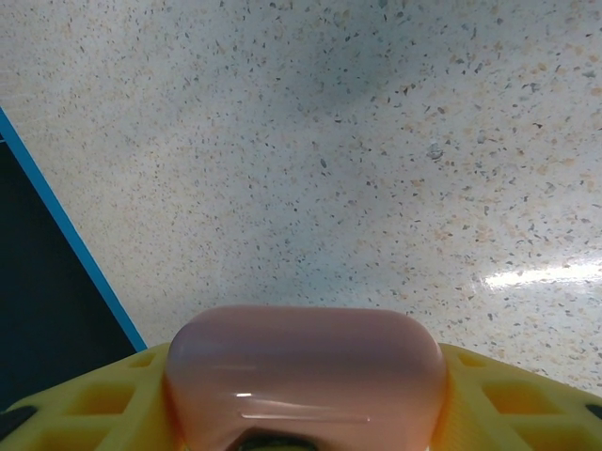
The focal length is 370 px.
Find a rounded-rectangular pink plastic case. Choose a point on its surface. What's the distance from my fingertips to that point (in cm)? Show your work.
Where the fingertips would meet: at (307, 365), depth: about 9.3 cm
Rounded-rectangular pink plastic case: at (345, 380), depth: about 6.5 cm
Forward = object depth - fingertip depth = 6.5 - 9.3 = -2.8 cm
Right of the fingertips: about 0.6 cm
Down from the fingertips: about -0.8 cm
Total distance = sqrt(forward^2 + right^2 + down^2) = sqrt((-2.8)^2 + 0.6^2 + (-0.8)^2) = 3.0 cm
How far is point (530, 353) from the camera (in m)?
0.193
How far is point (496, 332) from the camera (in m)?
0.199
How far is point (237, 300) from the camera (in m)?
0.327
